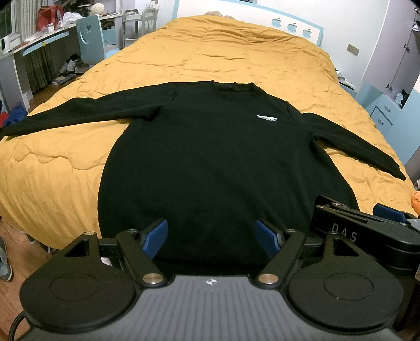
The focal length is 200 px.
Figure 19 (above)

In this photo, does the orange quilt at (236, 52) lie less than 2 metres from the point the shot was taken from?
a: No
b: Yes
b: Yes

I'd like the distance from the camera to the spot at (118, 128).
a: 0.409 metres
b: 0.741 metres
a: 0.409 metres

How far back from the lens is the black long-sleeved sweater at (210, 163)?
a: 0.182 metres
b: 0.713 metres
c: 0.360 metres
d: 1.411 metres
c: 0.360 metres

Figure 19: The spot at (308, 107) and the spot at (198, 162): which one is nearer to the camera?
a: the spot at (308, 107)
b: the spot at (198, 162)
b: the spot at (198, 162)

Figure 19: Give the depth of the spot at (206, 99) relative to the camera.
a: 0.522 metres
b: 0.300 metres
a: 0.522 metres

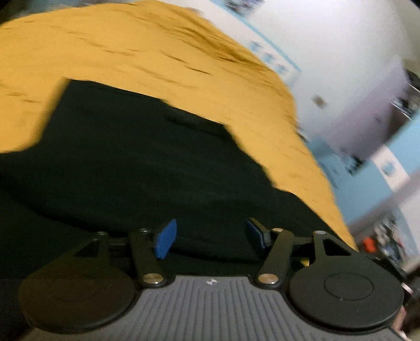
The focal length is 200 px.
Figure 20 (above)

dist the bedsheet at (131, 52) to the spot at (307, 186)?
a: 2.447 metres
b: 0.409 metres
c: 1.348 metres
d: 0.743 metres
d: 0.743 metres

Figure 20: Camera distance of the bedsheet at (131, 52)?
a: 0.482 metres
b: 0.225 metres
a: 0.482 metres

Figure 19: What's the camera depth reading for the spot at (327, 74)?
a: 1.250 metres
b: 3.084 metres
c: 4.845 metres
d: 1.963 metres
a: 1.250 metres

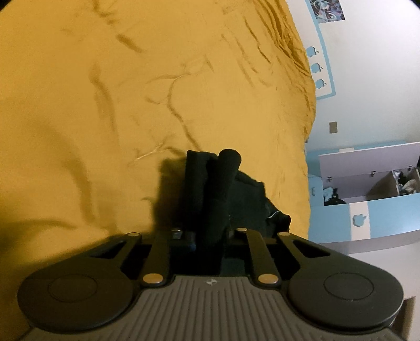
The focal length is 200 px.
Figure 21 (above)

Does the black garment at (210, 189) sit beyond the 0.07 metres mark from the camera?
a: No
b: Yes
b: Yes

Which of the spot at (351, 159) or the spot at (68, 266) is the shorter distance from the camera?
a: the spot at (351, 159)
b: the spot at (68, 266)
b: the spot at (68, 266)

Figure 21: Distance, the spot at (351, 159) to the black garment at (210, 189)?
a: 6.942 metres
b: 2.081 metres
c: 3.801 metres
b: 2.081 metres

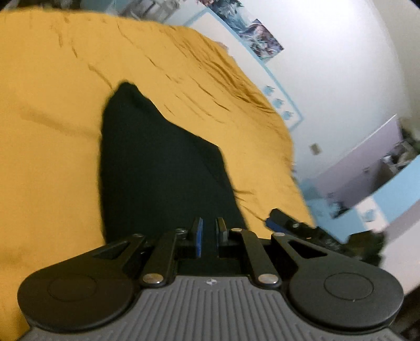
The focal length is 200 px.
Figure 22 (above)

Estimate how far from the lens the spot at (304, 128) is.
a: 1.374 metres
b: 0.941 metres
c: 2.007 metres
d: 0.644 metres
c: 2.007 metres

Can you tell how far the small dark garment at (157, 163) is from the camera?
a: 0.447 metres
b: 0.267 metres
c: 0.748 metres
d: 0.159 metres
b: 0.267 metres

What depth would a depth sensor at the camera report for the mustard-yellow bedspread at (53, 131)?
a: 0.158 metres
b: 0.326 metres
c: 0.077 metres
a: 0.158 metres

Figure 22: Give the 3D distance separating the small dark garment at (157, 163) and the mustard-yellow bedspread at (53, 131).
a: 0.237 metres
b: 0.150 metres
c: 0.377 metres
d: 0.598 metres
b: 0.150 metres

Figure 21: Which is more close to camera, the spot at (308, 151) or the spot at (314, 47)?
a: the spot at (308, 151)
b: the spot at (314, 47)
b: the spot at (314, 47)

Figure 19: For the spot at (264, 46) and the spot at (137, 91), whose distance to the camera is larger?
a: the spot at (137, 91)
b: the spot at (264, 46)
b: the spot at (264, 46)

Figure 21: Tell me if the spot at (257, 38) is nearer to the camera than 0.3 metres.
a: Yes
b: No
b: No

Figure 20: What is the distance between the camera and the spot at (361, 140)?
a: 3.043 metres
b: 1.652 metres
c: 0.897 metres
b: 1.652 metres

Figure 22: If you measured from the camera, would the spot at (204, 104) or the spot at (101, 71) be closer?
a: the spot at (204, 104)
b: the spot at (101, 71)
b: the spot at (101, 71)

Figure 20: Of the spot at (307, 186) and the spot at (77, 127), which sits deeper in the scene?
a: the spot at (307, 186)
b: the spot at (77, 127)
a: the spot at (307, 186)

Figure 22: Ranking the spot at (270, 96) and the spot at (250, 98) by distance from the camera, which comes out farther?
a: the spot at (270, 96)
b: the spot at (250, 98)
a: the spot at (270, 96)

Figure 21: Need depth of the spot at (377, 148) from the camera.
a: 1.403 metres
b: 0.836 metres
a: 1.403 metres

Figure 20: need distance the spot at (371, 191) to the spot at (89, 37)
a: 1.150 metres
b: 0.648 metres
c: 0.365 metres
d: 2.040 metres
d: 2.040 metres

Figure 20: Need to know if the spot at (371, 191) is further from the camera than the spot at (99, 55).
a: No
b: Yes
b: Yes

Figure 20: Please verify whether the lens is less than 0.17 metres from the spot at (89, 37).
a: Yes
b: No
b: No

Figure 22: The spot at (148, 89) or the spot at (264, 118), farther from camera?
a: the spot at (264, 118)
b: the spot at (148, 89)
a: the spot at (264, 118)

